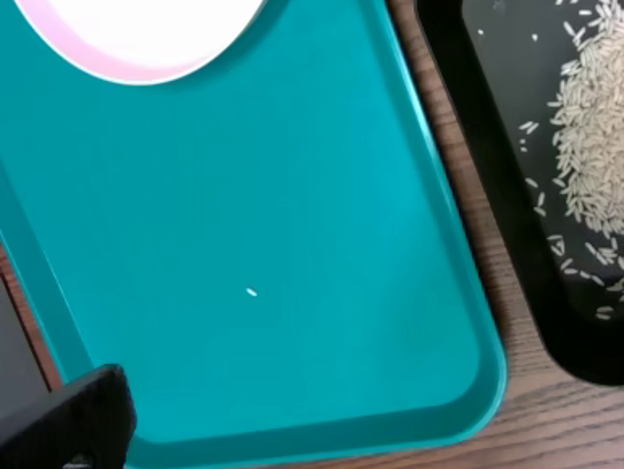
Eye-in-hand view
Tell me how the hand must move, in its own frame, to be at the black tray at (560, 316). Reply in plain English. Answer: It's 0.082 metres to the right, 0.077 metres down and 0.127 metres forward.
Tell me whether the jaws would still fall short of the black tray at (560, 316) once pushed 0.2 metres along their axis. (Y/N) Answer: N
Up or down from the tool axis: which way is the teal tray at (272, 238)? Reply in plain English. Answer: In gripper coordinates, pointing straight at the teal tray at (272, 238) requires the gripper to move down.
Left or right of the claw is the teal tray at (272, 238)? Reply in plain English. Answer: Confirmed: left.
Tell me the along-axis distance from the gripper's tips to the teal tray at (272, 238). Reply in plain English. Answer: Something like 0.185 metres.
